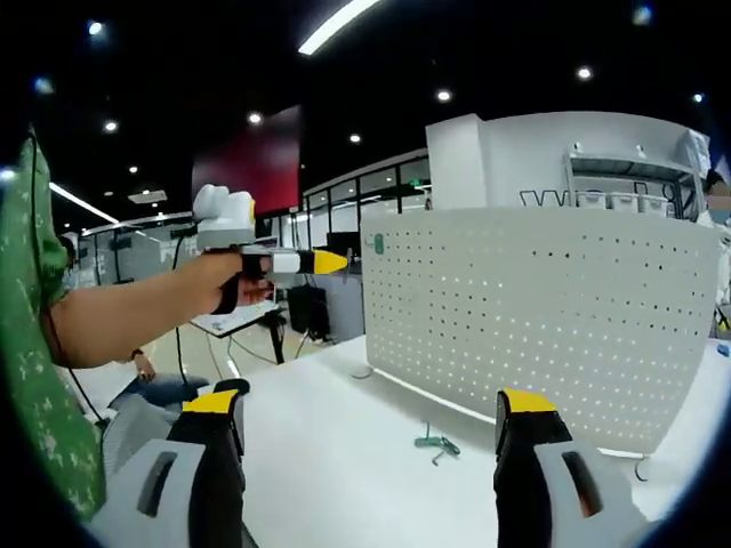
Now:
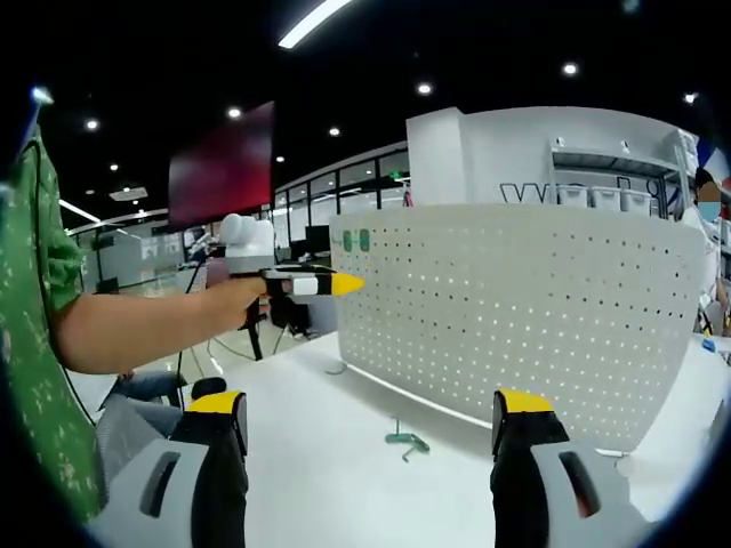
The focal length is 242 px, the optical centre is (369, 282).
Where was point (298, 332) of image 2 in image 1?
[318, 338]
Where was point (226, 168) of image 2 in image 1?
[251, 172]
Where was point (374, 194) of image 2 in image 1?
[394, 202]
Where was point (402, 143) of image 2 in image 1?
[422, 150]
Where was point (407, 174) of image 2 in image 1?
[427, 181]
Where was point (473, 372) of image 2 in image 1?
[491, 372]
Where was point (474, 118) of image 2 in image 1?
[493, 124]
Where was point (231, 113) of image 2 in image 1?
[251, 118]
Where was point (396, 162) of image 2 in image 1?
[417, 170]
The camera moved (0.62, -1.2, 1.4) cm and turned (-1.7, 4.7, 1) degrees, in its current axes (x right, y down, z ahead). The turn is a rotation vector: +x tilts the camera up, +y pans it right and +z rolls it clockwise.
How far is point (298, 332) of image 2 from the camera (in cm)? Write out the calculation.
In image 1: (318, 338)
Lens distortion: small
With the camera's turn undone = (318, 338) rotated by (1.7, -4.7, -1) degrees = (298, 333)
Shift in y = 333 - 332 = 1 px, too small to triangulate
Estimated depth ≈ 265.2 cm
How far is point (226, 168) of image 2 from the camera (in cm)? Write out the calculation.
In image 1: (251, 172)
Lens distortion: too large to triangulate
Estimated depth ≈ 61.3 cm
